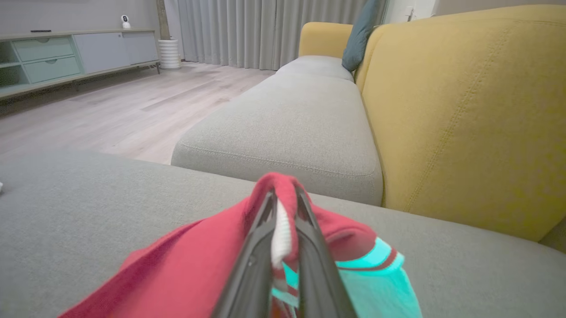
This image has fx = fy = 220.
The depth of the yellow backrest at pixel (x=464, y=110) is 33.9 centimetres.
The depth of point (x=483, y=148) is 34.5 centimetres.
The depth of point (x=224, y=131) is 59.1 centimetres.
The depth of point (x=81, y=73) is 186.6 centimetres.
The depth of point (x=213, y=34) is 341.4 centimetres.
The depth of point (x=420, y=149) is 42.1 centimetres.
